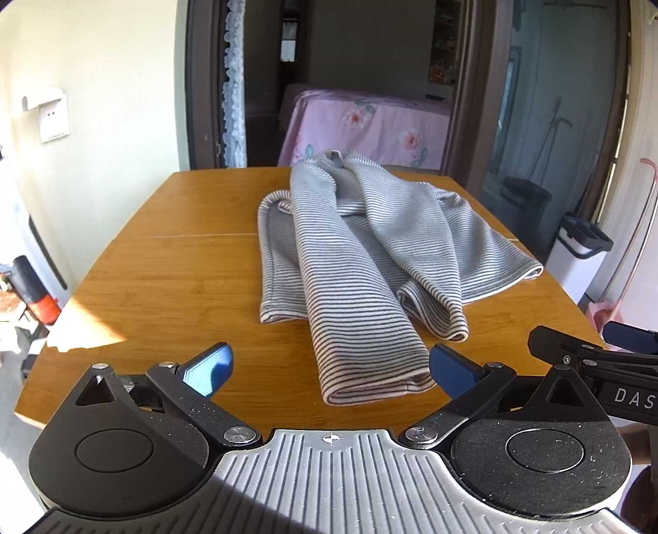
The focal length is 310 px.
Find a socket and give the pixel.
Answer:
(54, 119)

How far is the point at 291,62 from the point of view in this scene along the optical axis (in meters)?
3.521

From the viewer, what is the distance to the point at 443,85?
288.4 cm

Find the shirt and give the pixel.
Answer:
[362,246]

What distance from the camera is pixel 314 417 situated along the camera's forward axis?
184 millimetres

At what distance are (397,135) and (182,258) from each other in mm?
1291

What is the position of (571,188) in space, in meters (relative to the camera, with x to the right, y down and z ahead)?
(1.189, -0.414, 1.124)

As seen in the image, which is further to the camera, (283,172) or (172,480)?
(283,172)

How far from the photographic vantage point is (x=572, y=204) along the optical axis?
1139 mm

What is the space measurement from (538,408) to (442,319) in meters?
0.186

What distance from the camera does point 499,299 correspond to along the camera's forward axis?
294 mm

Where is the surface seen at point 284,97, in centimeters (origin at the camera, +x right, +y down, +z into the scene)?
(-37.7, -143.9, 222.8)

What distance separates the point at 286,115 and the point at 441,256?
226.4cm

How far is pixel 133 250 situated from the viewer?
32.1 centimetres

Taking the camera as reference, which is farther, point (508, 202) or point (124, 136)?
point (508, 202)

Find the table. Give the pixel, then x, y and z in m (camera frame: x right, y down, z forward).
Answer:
[164, 255], at (-0.190, -0.020, 0.317)

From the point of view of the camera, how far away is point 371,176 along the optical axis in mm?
408

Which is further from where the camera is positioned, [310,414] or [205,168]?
[205,168]

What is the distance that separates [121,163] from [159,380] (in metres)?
0.727

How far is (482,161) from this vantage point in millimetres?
834
